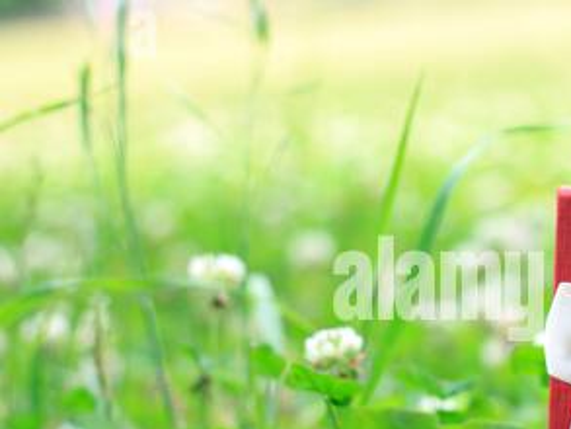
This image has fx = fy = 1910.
the green grass blade at pixel (398, 160) depth (from camera) (centimetres) = 68.8
the green grass blade at pixel (398, 160)_width (centimetres) = 0.4
